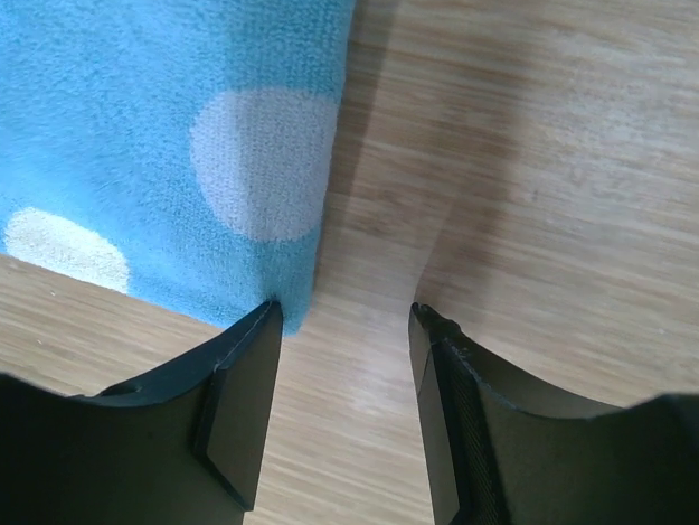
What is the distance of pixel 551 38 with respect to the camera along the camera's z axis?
100 millimetres

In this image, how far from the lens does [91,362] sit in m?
0.222

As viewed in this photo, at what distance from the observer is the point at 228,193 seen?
0.124m

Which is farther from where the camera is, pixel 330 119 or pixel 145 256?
pixel 145 256

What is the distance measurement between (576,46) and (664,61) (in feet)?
0.063

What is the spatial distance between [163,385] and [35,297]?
0.567 ft

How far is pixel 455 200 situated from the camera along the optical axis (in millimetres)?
127

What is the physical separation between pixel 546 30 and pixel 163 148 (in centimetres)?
10.2

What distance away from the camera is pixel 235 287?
0.143 meters

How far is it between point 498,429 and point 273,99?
0.089 m

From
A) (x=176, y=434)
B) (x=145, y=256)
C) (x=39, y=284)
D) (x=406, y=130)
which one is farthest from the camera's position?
(x=39, y=284)

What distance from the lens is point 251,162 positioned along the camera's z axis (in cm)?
11.8

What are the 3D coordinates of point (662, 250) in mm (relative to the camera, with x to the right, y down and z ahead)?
(86, -3, 119)

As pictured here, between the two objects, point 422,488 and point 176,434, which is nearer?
point 176,434

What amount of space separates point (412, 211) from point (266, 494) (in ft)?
0.642

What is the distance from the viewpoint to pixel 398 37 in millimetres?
109

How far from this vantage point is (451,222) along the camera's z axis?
0.131 m

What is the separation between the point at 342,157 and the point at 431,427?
0.260 ft

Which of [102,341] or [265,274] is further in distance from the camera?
[102,341]

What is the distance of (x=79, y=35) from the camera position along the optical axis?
11.1 cm

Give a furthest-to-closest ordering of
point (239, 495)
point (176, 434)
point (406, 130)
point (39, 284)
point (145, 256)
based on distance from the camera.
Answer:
point (39, 284), point (145, 256), point (406, 130), point (239, 495), point (176, 434)

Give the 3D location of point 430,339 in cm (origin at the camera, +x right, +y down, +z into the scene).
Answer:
(2.1, 2.0, 11.5)

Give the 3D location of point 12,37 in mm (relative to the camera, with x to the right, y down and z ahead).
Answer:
(-90, -60, 117)
